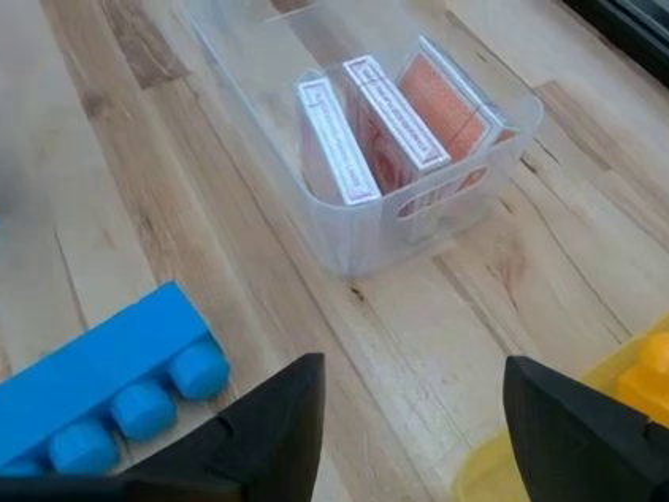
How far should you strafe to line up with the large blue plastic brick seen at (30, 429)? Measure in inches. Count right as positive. -6.6
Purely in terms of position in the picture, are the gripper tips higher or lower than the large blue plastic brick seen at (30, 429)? higher
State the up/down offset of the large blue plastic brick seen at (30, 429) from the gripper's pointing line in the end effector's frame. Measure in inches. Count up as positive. -3.5
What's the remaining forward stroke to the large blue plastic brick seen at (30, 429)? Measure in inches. 4.1
